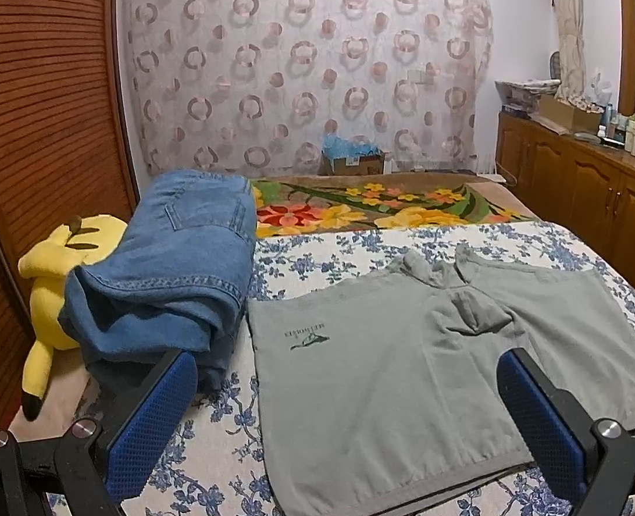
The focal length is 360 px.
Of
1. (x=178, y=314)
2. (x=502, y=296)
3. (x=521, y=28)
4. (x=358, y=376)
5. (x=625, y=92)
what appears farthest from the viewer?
(x=521, y=28)

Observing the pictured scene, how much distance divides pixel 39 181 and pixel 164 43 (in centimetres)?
147.2

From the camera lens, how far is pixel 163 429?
0.280ft

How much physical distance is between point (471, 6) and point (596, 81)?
2.837 feet

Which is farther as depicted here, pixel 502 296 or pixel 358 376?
pixel 502 296

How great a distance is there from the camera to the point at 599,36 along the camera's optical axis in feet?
4.141

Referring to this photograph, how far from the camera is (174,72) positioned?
1.813 m

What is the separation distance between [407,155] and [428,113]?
29.6 centimetres

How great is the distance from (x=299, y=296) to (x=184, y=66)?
1.979 meters

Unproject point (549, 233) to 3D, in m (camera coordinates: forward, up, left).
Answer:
(0.496, 0.039, -0.374)

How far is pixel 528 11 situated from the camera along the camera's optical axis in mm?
1599

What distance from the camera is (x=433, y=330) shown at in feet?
1.111

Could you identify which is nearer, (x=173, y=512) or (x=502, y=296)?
(x=173, y=512)

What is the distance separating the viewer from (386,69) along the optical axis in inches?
73.22

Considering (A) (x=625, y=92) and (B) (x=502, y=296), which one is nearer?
(B) (x=502, y=296)

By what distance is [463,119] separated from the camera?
197.9cm

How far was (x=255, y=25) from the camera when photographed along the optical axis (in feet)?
5.613

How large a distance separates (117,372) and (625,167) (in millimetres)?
1697

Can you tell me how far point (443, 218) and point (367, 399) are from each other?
100.6cm

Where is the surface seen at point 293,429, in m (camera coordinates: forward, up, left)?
(0.255, -0.131, 0.020)

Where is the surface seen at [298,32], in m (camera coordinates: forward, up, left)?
(1.745, 1.265, 0.132)

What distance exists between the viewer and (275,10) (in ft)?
5.483

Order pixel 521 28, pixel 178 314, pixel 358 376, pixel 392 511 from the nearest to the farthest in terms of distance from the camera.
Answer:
1. pixel 392 511
2. pixel 178 314
3. pixel 358 376
4. pixel 521 28
